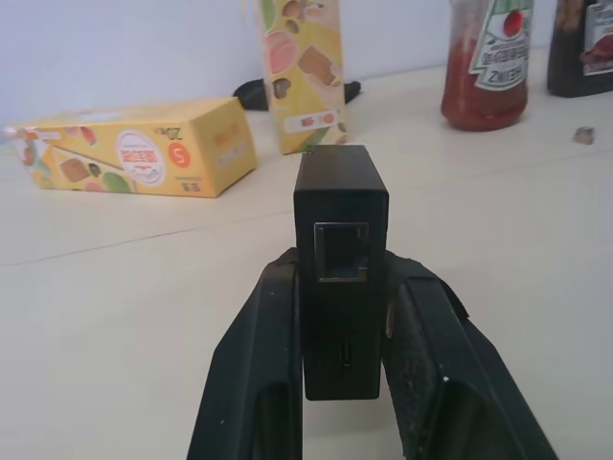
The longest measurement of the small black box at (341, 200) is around 66 millimeters.
